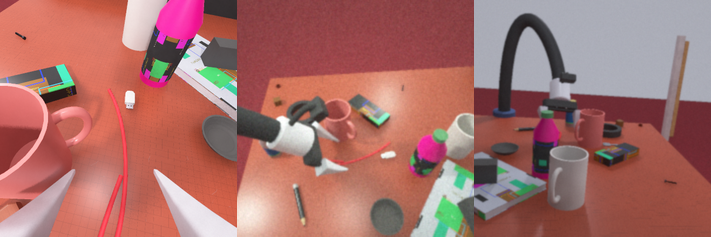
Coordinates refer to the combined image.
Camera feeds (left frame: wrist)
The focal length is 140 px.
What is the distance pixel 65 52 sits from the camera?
30.9 centimetres

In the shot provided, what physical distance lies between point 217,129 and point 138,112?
13.9 cm

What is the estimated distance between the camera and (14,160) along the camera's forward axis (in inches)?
6.88

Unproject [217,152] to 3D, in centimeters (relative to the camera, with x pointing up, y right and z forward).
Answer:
(-4.9, 14.3, 20.5)

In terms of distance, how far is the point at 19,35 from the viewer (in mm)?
313

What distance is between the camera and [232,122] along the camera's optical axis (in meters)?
0.241

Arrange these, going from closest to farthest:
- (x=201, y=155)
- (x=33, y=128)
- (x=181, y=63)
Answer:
(x=33, y=128), (x=201, y=155), (x=181, y=63)

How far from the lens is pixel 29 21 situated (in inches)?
14.14

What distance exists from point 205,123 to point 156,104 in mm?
87

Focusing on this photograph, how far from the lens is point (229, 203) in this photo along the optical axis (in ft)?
0.617

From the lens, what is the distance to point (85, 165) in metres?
0.187

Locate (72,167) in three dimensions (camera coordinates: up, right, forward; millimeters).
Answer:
(-67, -63, 184)

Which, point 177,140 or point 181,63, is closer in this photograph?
point 177,140

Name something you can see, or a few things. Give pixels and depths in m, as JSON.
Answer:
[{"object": "bowl", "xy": [227, 138], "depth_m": 0.238}, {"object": "mug", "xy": [9, 138], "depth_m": 0.156}, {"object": "plug", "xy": [129, 100], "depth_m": 0.249}, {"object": "block", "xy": [228, 53], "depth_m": 0.290}, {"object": "bottle", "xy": [176, 28], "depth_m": 0.191}, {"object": "book", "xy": [224, 85], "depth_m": 0.290}]

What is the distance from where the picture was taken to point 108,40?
1.166 ft

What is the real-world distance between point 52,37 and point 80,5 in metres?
0.212

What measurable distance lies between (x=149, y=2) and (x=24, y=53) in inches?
10.97
